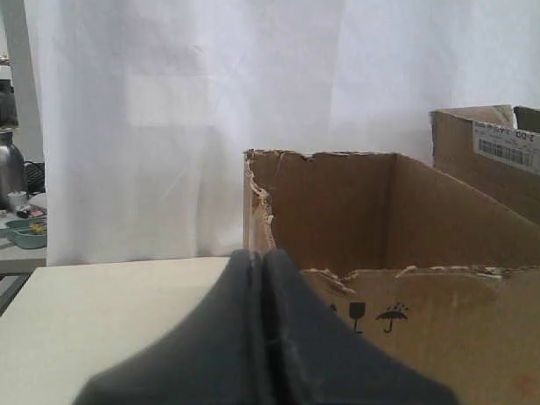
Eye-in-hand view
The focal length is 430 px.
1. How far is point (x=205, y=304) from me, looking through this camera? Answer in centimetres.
8.4 cm
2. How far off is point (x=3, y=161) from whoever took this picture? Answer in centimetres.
108.7 cm
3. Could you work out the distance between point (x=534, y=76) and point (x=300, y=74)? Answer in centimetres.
37.9 cm
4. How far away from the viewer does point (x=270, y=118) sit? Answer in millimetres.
667 mm
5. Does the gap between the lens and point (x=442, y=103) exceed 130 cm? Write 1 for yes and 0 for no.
0
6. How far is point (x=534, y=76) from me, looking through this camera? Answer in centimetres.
69.5 cm
